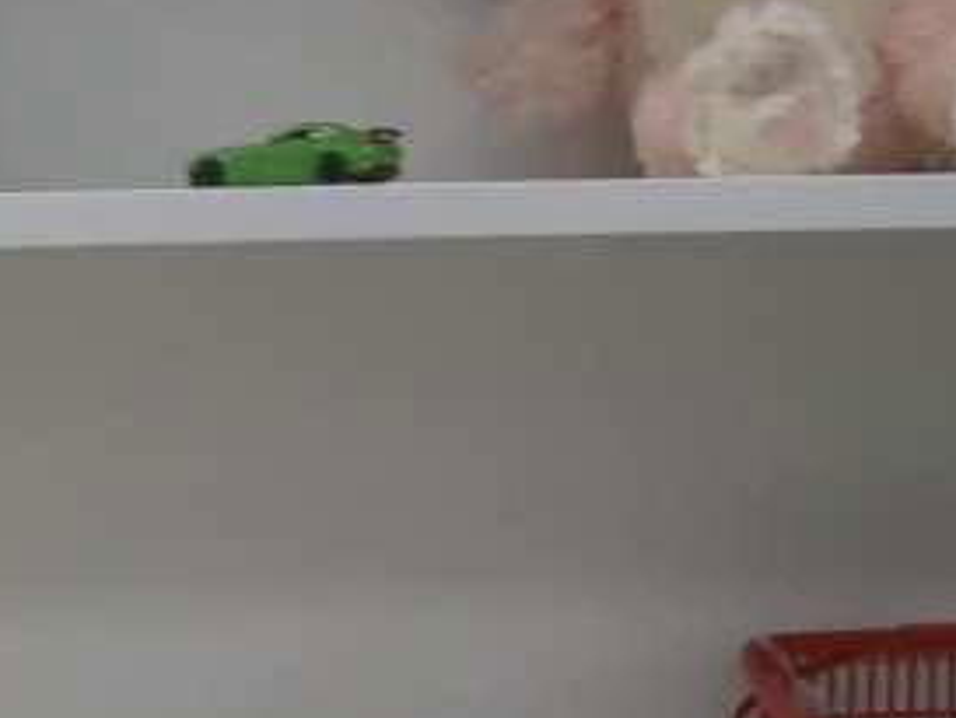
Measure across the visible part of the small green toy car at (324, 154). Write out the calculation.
Actual span ≈ 7.4 cm
Endpoints: (208, 154), (400, 154)
Apparent span = 400 - 208 = 192 px
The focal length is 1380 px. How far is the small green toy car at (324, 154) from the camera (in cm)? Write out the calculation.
Distance = focal length × actual span / apparent span = 1380 × 7.4 / 192 = 53.2 cm
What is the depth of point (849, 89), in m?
0.51
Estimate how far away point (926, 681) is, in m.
0.74
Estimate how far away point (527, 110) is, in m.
0.61
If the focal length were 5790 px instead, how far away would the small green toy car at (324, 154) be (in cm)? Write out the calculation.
Distance = focal length × actual span / apparent span = 5790 × 7.4 / 192 = 223.2 cm
